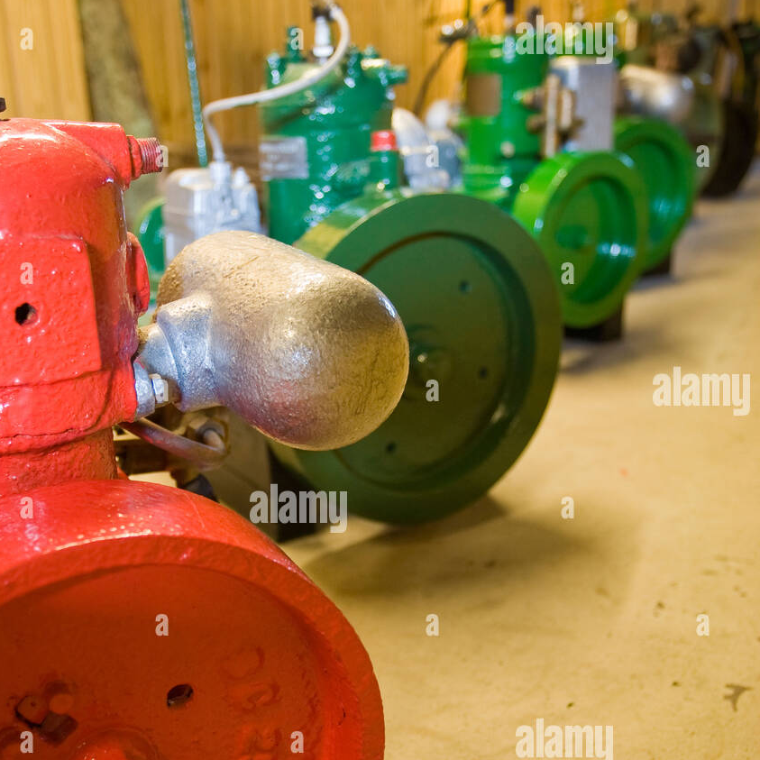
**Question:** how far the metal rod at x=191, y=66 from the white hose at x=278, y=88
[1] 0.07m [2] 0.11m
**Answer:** [2] 0.11m

